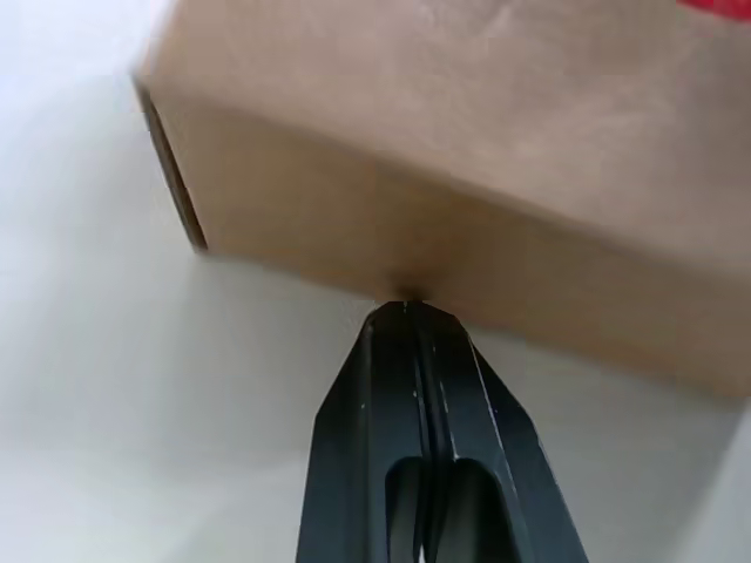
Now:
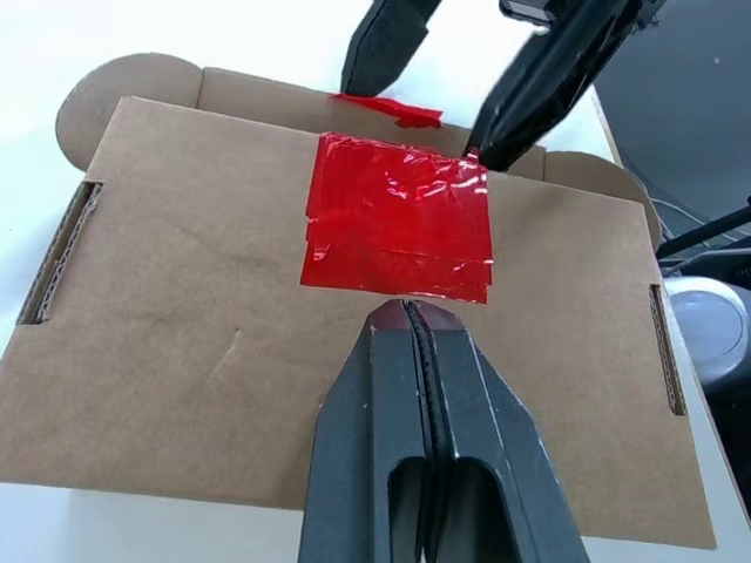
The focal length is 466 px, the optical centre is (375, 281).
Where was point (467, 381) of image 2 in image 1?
on the gripper
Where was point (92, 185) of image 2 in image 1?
moved
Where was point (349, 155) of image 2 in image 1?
out of view
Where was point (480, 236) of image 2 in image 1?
out of view
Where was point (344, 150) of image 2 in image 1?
out of view
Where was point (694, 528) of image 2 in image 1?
out of view
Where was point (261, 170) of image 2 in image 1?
out of view
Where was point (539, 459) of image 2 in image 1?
on the gripper
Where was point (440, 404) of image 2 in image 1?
on the gripper
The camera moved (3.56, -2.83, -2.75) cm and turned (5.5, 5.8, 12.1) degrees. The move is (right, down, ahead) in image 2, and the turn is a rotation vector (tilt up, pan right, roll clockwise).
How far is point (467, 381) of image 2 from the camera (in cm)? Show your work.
In image 1: it moves with the camera, so can't triangulate
Depth ~ 6.8 cm
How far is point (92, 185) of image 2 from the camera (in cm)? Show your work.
In image 1: it moved, so can't triangulate
Depth ~ 10.8 cm
